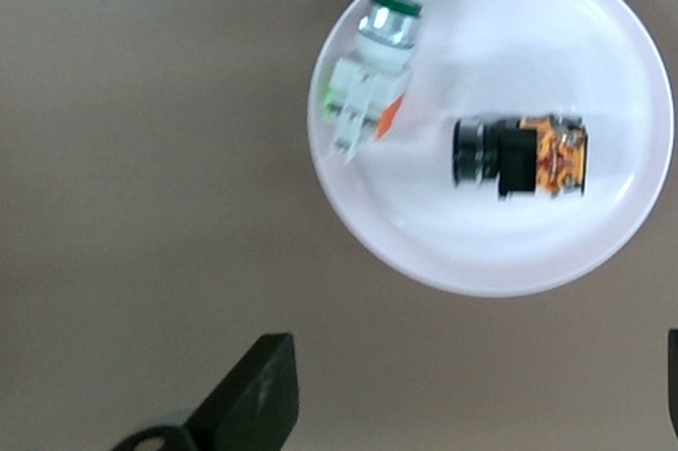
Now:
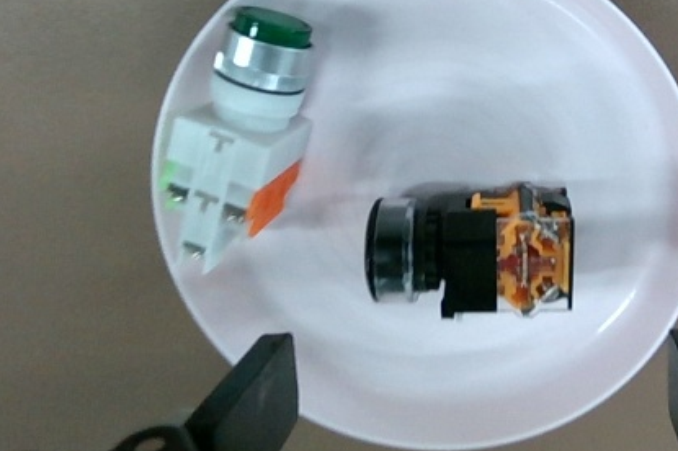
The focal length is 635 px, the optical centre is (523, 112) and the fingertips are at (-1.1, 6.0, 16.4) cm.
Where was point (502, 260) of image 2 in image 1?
[539, 161]
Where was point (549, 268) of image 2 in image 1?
[570, 167]
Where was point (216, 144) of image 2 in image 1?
[362, 77]
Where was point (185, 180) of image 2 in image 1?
[340, 100]
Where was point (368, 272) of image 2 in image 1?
[454, 164]
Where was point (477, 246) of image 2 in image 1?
[524, 151]
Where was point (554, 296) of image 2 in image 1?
[572, 186]
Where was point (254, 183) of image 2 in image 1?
[384, 104]
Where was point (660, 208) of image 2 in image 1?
[644, 133]
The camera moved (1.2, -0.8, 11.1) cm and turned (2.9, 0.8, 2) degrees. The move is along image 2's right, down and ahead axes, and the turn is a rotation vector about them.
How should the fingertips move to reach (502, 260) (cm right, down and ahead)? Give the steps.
Same point in image 1: (539, 161)
Lens distortion: small
With the camera's turn undone = (539, 161) rotated by (-2.9, -0.8, -2) degrees = (532, 193)
Disparity in y = 193 - 260 = -67 px
Pixels from centre = 193 - 112 = 81 px
Depth = (focal length * move down - pixels from centre * move ahead) / disparity = (635 * (-0.8) - 81 * 11.1) / (-67) = (-508 - 899.1) / (-67) = -1407.1 / (-67) = 21.0 cm
Right of the camera = (x - centre x) * depth / focal length = (502 - 523) * 21.0 / 635 = -0.7 cm
Down from the camera = (y - centre y) * depth / focal length = (260 - 112) * 21.0 / 635 = 4.9 cm
Offset = (right, down, depth) - fingertips = (-0.7, 4.9, 21.0) - (-1.1, 6.0, 16.4) = (0.4, -1.1, 4.6) cm
Between the fingers? no
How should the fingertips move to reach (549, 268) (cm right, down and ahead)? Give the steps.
Same point in image 1: (570, 167)
Lens distortion: small
With the camera's turn undone = (570, 167) rotated by (-2.9, -0.8, -2) degrees = (564, 198)
Disparity in y = 198 - 268 = -70 px
Pixels from centre = 198 - 112 = 86 px
Depth = (focal length * move down - pixels from centre * move ahead) / disparity = (635 * (-0.8) - 86 * 11.1) / (-70) = (-508 - 954.6) / (-70) = -1462.6 / (-70) = 20.9 cm
Right of the camera = (x - centre x) * depth / focal length = (549 - 523) * 20.9 / 635 = 0.9 cm
Down from the camera = (y - centre y) * depth / focal length = (268 - 112) * 20.9 / 635 = 5.1 cm
Offset = (right, down, depth) - fingertips = (0.9, 5.1, 20.9) - (-1.1, 6.0, 16.4) = (2.0, -0.9, 4.5) cm
Between the fingers? no
